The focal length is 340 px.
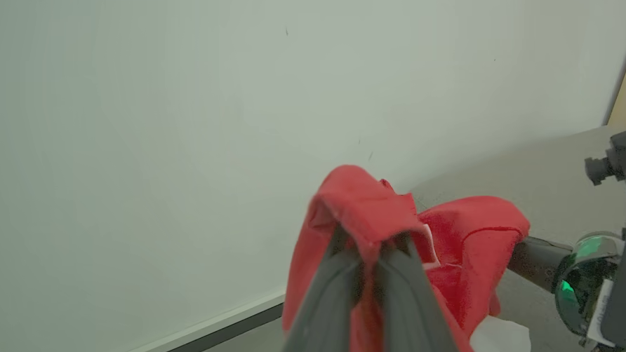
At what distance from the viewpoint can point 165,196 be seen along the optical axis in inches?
21.96

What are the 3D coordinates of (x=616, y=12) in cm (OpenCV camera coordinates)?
(99.6, -55.1, 98.3)

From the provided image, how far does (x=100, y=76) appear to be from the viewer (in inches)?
18.42

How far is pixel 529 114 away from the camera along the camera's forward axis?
37.15 inches

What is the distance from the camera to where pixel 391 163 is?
758 mm

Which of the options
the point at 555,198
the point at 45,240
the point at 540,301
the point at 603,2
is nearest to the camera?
the point at 540,301

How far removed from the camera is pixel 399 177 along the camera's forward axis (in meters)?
0.781

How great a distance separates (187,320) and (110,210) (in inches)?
10.21

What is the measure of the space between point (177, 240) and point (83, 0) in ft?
1.152

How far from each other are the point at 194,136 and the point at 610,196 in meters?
0.770

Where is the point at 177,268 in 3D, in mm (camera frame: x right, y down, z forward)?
(-227, 159, 609)

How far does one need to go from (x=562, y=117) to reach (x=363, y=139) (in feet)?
2.734

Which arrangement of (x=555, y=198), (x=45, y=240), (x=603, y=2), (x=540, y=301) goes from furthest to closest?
(x=603, y=2) → (x=555, y=198) → (x=45, y=240) → (x=540, y=301)

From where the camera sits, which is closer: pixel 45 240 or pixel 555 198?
pixel 45 240

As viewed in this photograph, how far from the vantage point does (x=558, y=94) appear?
3.231ft

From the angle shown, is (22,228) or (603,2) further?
(603,2)

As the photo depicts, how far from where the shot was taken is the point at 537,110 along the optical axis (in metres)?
0.958

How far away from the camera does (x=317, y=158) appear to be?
66.3 cm

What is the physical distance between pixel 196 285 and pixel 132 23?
425 mm

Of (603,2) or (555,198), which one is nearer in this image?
(555,198)

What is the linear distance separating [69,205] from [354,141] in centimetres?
46.4

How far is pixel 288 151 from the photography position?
630 millimetres

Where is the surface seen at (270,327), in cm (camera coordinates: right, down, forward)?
(-9.1, 33.7, 75.6)
